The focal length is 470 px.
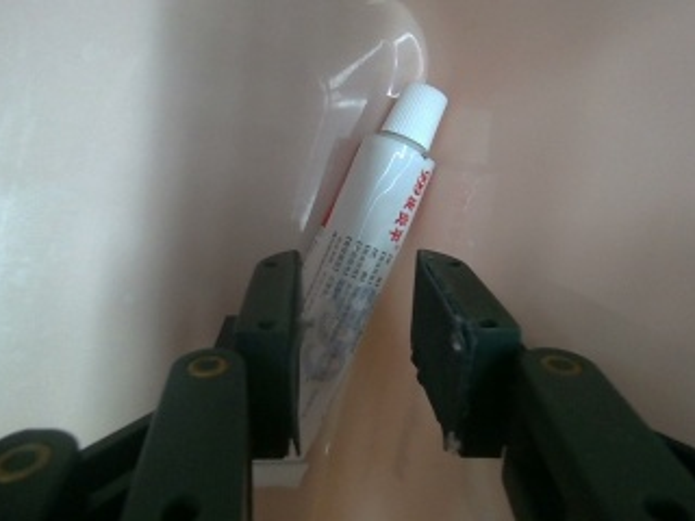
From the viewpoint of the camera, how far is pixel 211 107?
0.13 m

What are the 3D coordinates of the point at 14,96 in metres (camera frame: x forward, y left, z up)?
(0.105, 0.079, 0.039)

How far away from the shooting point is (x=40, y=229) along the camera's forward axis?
11.2 cm

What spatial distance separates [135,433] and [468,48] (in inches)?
4.97

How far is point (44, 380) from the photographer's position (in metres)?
0.12

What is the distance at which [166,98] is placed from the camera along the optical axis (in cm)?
12.0

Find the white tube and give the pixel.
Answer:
(370,246)

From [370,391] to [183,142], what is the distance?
102 mm

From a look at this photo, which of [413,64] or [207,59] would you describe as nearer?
[207,59]

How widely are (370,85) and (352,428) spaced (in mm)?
114

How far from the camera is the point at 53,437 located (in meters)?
0.06

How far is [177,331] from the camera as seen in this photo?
0.437 ft

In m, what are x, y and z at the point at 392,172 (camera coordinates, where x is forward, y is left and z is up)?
(0.135, -0.012, 0.025)

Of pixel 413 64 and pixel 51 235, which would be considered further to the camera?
pixel 413 64

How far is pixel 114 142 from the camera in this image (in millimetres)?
117

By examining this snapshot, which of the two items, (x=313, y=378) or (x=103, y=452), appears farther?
(x=313, y=378)

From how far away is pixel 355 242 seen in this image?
0.439 ft

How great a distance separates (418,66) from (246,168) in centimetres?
6.4
